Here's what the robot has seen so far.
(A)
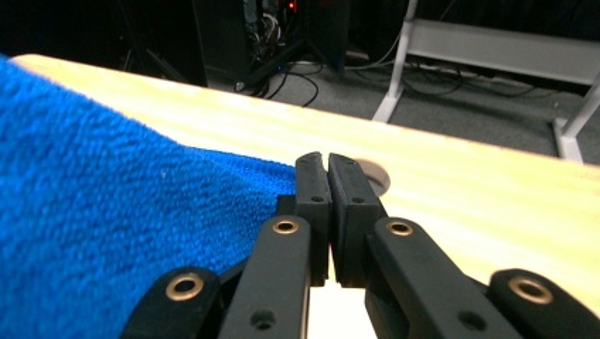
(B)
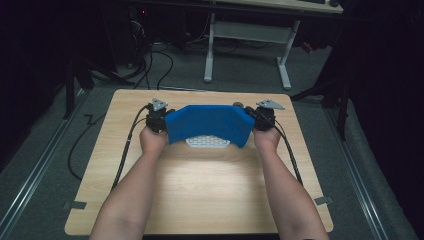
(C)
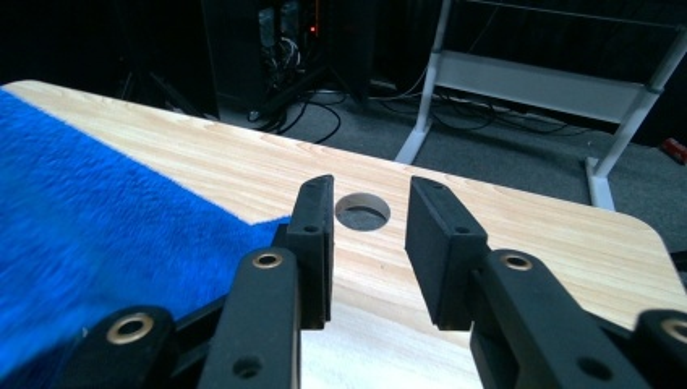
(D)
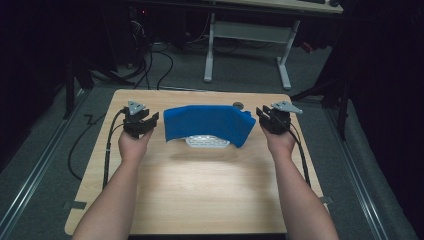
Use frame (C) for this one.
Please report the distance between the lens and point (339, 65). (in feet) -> 5.7 ft
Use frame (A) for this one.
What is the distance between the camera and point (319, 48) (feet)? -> 5.5 ft
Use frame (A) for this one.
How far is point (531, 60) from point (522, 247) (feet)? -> 4.4 ft
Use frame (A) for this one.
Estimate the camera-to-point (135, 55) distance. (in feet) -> 4.3 ft
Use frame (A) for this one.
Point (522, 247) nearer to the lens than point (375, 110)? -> yes
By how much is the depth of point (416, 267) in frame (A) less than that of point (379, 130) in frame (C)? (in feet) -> 5.2 ft
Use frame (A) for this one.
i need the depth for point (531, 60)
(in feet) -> 3.9 ft
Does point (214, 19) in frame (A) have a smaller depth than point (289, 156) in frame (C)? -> no
